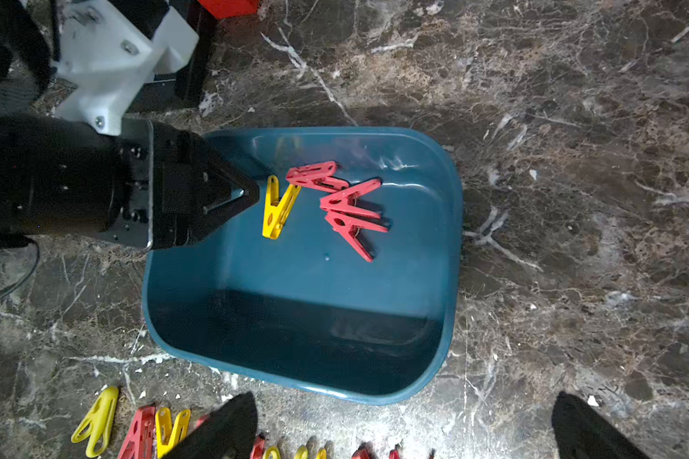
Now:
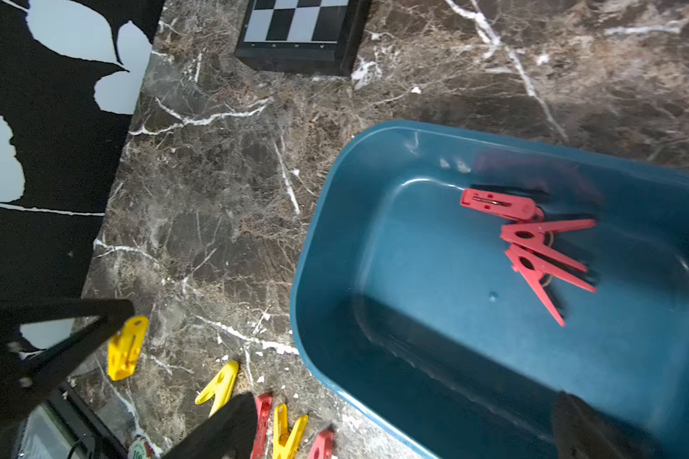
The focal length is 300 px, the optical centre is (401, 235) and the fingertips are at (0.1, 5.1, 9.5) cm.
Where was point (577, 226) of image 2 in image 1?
[369, 187]
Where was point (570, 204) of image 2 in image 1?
[363, 172]
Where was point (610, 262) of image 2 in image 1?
[396, 209]
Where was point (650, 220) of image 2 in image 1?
[409, 171]
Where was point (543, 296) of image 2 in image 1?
[355, 244]
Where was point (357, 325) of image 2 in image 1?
[223, 313]
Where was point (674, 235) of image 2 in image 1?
[424, 178]
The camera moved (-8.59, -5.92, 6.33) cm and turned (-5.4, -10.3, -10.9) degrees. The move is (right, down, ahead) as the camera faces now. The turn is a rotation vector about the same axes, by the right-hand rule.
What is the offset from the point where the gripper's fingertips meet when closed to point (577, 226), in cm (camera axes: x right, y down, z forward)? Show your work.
In image 1: (369, 187)
Lens distortion: small
Corrected for the turn = (369, 187) rotated by (5.4, 10.3, 10.9) degrees = (435, 157)
Disparity in x = 435 − 577 = -142 px
Pixels from centre = 435 − 401 = 34 px
Depth = (focal length × move right − pixels from centre × move ahead) ÷ disparity = (300 × (-8.59) − 34 × 6.33) ÷ (-142) = (-2577 − 215.22) ÷ (-142) = -2792.22 ÷ (-142) = 19.7 cm
Right of the camera = (x − centre x) × depth ÷ focal length = (577 − 401) × 19.7 ÷ 300 = 11.6 cm
Down from the camera = (y − centre y) × depth ÷ focal length = (226 − 235) × 19.7 ÷ 300 = -0.6 cm
Offset = (right, down, depth) − fingertips = (11.6, -0.6, 19.7) − (0.1, 5.1, 9.5) = (11.5, -5.7, 10.2) cm
Between the fingers? no
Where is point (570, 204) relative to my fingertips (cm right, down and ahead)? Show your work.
In image 1: (363, 172)
Lens distortion: small
Corrected for the turn = (363, 172) rotated by (5.4, 10.3, 10.9) degrees = (432, 141)
Disparity in x = 432 − 570 = -138 px
Pixels from centre = 432 − 401 = 31 px
Depth = (focal length × move right − pixels from centre × move ahead) ÷ disparity = (300 × (-8.59) − 31 × 6.33) ÷ (-138) = (-2577 − 196.23) ÷ (-138) = -2773.23 ÷ (-138) = 20.1 cm
Right of the camera ≈ 11.3 cm
Down from the camera ≈ -1.9 cm
Offset = (right, down, depth) − fingertips = (11.3, -1.9, 20.1) − (0.1, 5.1, 9.5) = (11.2, -7.0, 10.6) cm
Between the fingers? no
